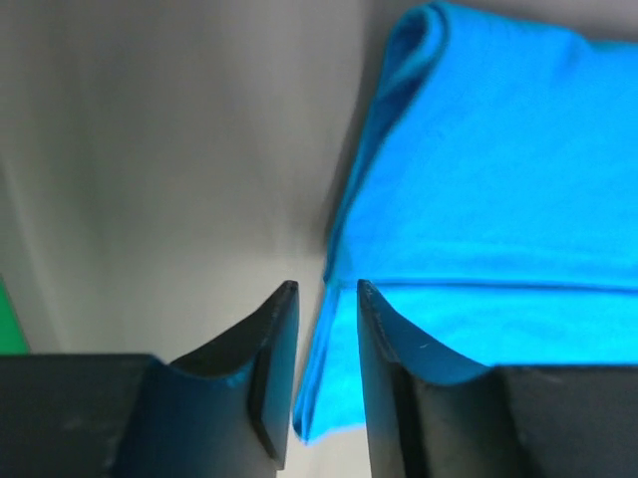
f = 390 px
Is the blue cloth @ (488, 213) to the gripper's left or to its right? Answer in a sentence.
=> With the gripper as reference, the blue cloth sits to the right.
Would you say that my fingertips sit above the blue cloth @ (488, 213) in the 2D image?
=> No.
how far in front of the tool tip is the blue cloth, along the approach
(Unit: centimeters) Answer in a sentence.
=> To be level with the blue cloth, the gripper must still advance 3.2 cm.
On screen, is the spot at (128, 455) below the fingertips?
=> Yes.
